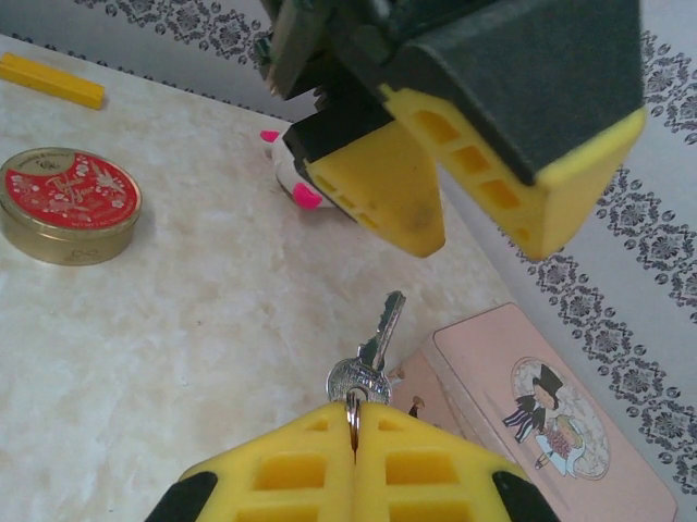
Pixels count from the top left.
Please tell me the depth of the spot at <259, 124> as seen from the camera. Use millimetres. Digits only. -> 635
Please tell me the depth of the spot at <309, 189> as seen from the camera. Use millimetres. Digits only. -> 514
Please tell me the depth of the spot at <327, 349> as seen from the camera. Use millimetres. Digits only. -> 418
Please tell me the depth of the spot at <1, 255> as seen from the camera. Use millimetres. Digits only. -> 314
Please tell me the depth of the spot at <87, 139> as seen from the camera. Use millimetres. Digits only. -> 436
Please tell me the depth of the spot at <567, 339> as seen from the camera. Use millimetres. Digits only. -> 632
